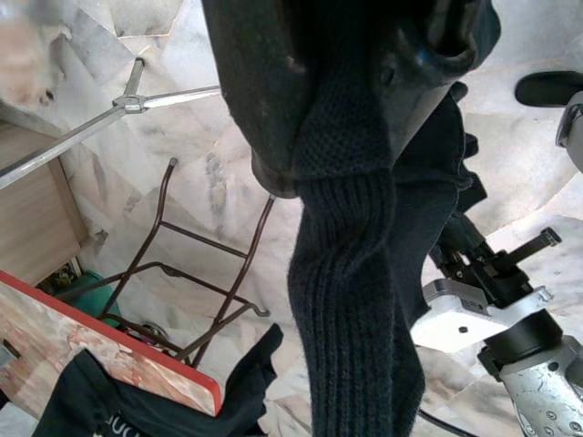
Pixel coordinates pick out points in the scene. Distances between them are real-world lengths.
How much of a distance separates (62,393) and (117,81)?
3.088 ft

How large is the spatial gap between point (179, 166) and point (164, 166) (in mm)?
72

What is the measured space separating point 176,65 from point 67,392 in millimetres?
881

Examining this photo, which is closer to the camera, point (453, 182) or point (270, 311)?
point (453, 182)

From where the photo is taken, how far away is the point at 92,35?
3.707 feet

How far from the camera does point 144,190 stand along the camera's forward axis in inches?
55.83

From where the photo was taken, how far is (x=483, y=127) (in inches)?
32.39

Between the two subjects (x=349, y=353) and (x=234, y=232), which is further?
(x=234, y=232)

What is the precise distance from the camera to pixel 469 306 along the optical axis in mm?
239

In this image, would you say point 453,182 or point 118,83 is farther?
point 118,83

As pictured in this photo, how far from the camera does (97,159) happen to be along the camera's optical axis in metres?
1.434

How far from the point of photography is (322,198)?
0.201 feet

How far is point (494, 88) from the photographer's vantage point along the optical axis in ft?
2.534

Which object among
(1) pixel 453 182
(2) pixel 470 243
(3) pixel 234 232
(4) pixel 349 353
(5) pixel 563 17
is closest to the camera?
(4) pixel 349 353

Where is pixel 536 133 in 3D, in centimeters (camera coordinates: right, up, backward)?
(53.3, 19.7, -78.7)

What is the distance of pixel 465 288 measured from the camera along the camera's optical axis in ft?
0.837

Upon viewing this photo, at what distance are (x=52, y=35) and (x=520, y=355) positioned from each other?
59.19 inches

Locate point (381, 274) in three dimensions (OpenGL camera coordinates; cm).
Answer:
(1.5, -0.9, -6.2)

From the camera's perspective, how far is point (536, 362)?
0.255 metres

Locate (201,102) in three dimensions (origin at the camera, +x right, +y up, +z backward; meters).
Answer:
(-0.272, 0.364, -1.088)

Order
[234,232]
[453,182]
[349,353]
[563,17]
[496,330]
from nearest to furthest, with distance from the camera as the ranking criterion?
[349,353]
[453,182]
[496,330]
[563,17]
[234,232]

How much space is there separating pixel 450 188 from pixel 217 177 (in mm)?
1094

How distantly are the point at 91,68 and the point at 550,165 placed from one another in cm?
136.7
